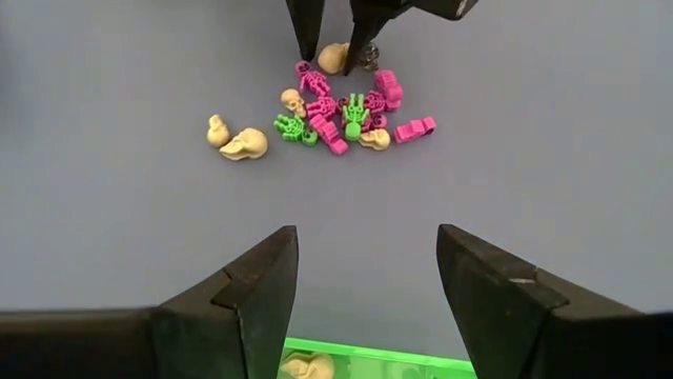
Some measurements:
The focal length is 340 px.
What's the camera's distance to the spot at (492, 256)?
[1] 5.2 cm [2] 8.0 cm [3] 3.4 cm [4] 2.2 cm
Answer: [2]
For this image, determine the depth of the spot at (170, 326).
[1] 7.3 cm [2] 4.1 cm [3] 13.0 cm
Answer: [2]
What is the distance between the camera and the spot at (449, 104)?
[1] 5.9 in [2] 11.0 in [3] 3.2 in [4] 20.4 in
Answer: [2]
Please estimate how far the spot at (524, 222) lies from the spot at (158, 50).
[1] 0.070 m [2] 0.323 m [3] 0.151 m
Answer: [2]
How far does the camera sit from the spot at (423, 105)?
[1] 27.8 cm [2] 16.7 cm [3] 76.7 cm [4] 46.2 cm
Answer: [1]
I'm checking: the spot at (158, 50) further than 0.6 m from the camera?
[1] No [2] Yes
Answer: [1]
